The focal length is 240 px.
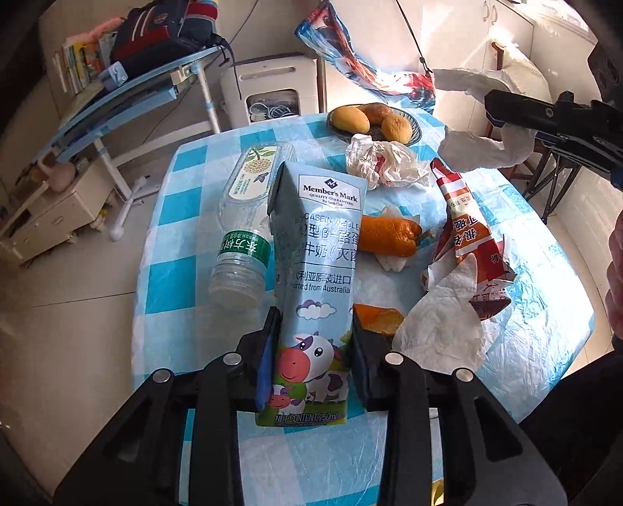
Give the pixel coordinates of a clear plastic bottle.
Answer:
(245, 218)

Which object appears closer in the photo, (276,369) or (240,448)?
(276,369)

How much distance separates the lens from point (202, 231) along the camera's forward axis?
23.1 cm

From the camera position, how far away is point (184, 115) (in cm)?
86.5

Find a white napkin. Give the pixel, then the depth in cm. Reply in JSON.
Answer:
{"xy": [440, 331], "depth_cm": 12.5}

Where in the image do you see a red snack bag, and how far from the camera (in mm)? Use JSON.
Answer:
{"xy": [467, 234], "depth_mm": 156}

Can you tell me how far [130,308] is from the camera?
0.65 metres

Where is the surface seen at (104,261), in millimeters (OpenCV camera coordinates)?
(-908, 40, 769)

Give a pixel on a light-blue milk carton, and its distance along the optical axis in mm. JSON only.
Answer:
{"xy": [319, 241], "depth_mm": 96}

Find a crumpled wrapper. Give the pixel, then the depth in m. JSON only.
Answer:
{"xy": [384, 164], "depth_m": 0.241}

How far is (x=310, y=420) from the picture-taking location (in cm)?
8.1

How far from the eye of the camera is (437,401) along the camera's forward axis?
0.200ft

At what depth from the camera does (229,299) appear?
0.15 metres

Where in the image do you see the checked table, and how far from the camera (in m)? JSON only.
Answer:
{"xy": [175, 280], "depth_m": 0.197}

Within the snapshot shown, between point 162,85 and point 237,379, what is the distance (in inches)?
30.33

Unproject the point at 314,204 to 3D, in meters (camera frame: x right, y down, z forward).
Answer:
(0.002, -0.020, 0.098)

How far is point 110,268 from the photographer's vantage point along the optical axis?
0.75 meters

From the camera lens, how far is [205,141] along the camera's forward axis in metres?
0.35

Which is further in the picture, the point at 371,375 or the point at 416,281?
the point at 416,281

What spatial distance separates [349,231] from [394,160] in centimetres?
17.9

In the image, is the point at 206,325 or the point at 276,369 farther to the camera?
the point at 206,325

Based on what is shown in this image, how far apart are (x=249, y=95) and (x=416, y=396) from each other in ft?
3.07

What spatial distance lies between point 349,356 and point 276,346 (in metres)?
0.03
